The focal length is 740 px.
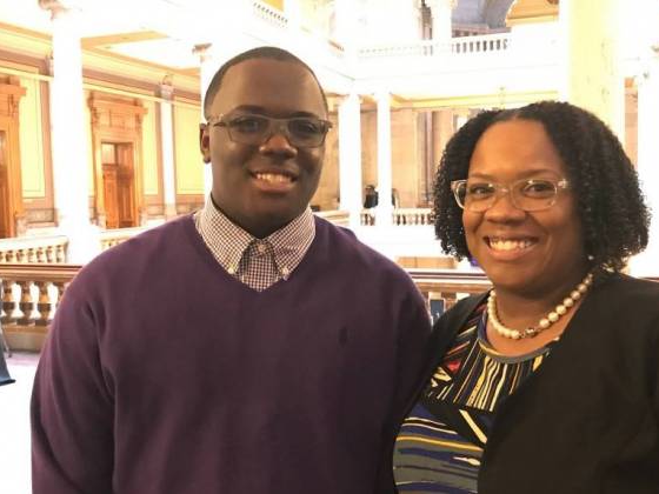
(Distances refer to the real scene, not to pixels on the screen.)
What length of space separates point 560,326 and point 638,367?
0.23 metres

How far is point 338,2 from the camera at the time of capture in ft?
66.9

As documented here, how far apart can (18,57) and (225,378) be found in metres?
14.9

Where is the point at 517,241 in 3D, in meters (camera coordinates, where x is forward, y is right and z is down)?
(1.45, 0.37, -0.01)

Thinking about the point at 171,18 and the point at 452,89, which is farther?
the point at 452,89

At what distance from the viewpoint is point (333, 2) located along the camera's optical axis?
75.5 ft

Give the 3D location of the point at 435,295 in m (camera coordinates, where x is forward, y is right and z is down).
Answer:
(5.49, 0.79, 0.36)

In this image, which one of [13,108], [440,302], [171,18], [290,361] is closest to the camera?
[290,361]

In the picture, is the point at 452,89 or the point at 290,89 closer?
the point at 290,89

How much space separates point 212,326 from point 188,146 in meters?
19.4

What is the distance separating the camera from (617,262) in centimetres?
145

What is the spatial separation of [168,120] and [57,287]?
40.8 feet

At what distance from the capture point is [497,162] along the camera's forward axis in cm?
145

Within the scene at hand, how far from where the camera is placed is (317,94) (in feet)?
4.83

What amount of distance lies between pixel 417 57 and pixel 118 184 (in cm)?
854

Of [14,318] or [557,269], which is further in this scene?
[14,318]

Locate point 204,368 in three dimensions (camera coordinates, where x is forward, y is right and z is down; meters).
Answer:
(1.42, -0.24, 0.23)

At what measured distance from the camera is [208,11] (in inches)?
520

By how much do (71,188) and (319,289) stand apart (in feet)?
34.7

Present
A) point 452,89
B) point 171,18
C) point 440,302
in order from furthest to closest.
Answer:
1. point 452,89
2. point 171,18
3. point 440,302

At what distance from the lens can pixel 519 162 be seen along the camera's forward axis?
4.69 ft

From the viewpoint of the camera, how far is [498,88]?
20.9 metres

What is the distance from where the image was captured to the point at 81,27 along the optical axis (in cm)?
1412
